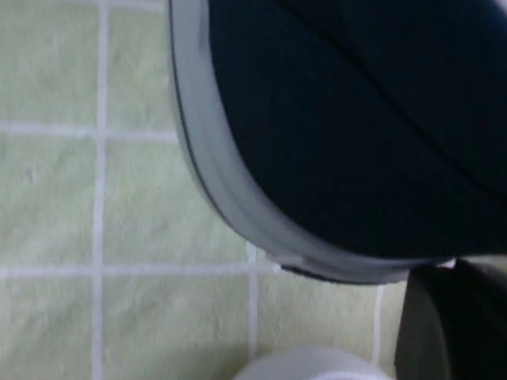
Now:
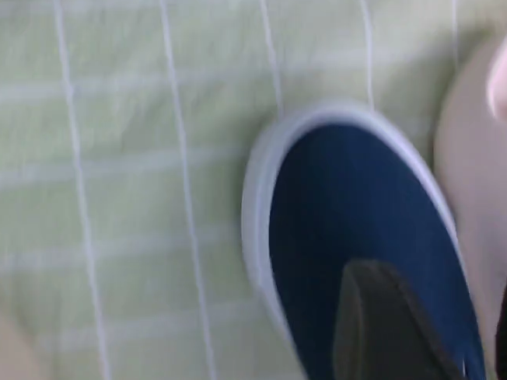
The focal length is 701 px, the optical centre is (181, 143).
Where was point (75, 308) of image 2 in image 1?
out of view
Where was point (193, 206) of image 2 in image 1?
out of view
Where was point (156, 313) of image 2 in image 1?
out of view
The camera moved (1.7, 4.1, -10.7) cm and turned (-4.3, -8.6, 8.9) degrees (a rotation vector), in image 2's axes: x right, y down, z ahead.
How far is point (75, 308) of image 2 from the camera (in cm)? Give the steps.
Same point in image 1: out of view, so can't triangulate
Depth ≈ 30.1 cm
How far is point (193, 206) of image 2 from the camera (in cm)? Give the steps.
Same point in image 1: out of view, so can't triangulate
Depth ≈ 31.3 cm
